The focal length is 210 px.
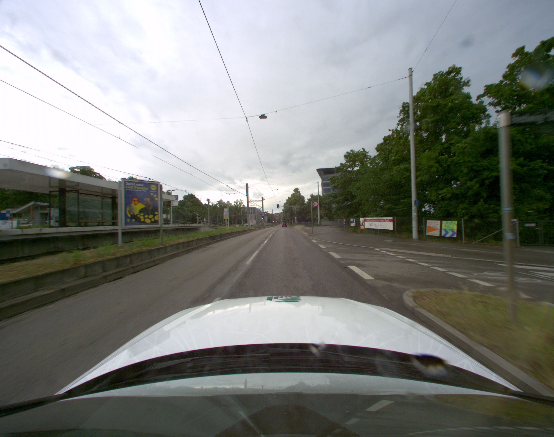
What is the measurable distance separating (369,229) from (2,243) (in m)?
22.2

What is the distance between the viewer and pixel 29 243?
860 cm

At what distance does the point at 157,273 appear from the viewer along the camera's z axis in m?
6.20

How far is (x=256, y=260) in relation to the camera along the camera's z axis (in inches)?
304

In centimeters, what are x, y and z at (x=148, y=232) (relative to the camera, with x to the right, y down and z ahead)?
(-1047, 120, 1640)

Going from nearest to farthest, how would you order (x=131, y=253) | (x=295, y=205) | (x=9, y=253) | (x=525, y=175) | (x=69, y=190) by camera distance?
(x=131, y=253) < (x=9, y=253) < (x=525, y=175) < (x=69, y=190) < (x=295, y=205)

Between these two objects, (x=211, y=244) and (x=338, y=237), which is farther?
(x=338, y=237)

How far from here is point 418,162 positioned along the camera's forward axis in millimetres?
15428

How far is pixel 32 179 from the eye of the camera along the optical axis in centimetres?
952

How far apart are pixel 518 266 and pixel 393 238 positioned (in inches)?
325

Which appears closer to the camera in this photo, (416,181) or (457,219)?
(457,219)

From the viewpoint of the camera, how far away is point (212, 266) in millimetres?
6999

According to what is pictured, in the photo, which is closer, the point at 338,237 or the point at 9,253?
the point at 9,253

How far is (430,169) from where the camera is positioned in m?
13.5

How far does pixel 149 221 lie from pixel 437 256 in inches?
476

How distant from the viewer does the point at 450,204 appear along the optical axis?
13273 mm

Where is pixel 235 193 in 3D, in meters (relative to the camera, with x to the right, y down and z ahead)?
(-7.34, -3.72, 33.08)

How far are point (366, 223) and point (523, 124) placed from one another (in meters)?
18.2

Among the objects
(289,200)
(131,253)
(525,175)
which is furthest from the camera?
(289,200)

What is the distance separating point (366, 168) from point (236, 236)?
1353 cm

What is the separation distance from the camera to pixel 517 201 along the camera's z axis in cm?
1213

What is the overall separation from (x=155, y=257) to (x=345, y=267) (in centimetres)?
693

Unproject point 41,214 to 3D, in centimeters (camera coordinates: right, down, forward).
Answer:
(-5150, -62, 4464)
